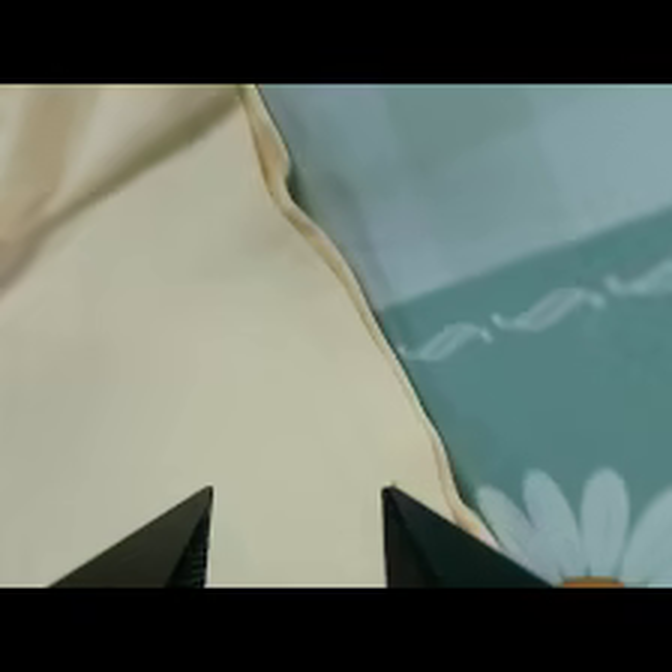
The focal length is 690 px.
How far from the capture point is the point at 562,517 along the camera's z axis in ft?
0.74

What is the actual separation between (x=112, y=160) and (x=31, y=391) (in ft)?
0.46

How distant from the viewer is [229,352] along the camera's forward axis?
0.29m

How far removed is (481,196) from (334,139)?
5.5cm

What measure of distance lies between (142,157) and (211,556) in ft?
0.60

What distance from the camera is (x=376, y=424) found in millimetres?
257

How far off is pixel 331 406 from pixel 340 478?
0.03 metres

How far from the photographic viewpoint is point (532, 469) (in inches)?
8.90

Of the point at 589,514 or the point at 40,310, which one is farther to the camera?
the point at 40,310

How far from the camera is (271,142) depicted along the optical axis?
24.9 centimetres

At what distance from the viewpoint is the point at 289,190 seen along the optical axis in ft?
0.82

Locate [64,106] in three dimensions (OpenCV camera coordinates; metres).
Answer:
(-0.097, -0.115, 0.295)

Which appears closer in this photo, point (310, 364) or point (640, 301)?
point (640, 301)

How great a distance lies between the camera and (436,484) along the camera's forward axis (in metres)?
0.25

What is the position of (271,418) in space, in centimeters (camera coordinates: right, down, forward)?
(-0.8, 1.8, 28.4)

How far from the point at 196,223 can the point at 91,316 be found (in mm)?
81

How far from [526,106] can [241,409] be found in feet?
0.52

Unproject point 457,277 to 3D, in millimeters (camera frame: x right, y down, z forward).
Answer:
(55, -32, 226)

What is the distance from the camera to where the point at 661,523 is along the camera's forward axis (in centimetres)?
20.9

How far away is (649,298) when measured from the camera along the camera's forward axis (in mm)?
199

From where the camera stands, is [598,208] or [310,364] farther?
[310,364]
